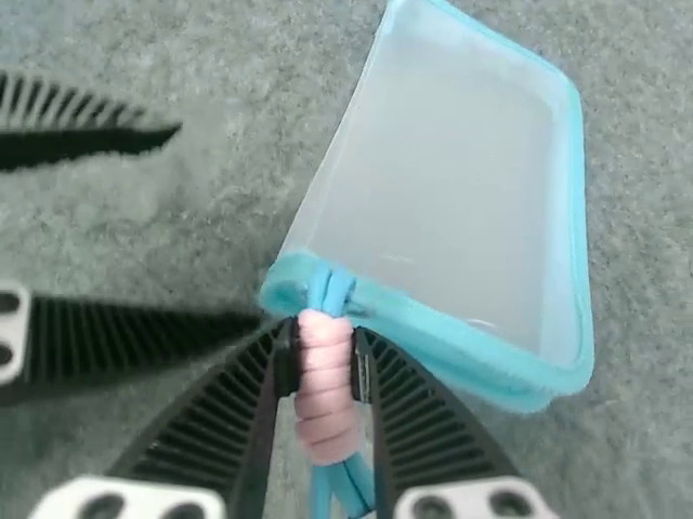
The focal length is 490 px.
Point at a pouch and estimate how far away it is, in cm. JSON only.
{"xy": [466, 216], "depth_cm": 27.4}
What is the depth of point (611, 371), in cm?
26.8
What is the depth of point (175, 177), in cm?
25.3
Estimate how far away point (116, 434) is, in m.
0.22
